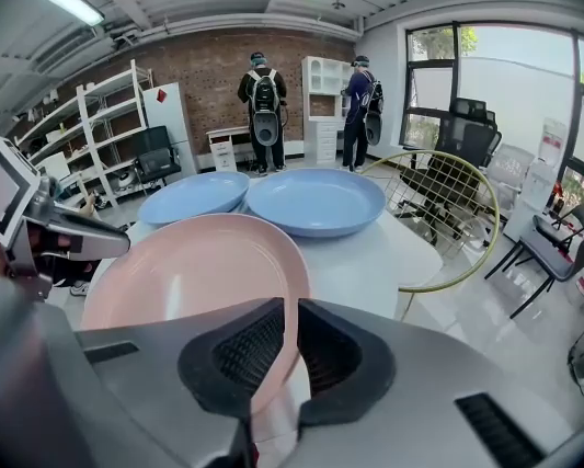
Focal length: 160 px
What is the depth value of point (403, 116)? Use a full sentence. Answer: Measured from the camera, point (403, 116) is 221 centimetres away.
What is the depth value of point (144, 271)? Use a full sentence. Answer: Measured from the camera, point (144, 271) is 18 centimetres away.
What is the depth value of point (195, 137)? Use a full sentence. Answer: Measured from the camera, point (195, 137) is 234 centimetres away.
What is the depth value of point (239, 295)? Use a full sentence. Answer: Measured from the camera, point (239, 295) is 18 centimetres away.
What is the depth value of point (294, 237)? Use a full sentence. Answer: Measured from the camera, point (294, 237) is 24 centimetres away.
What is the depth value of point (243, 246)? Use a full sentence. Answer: Measured from the camera, point (243, 246) is 22 centimetres away.
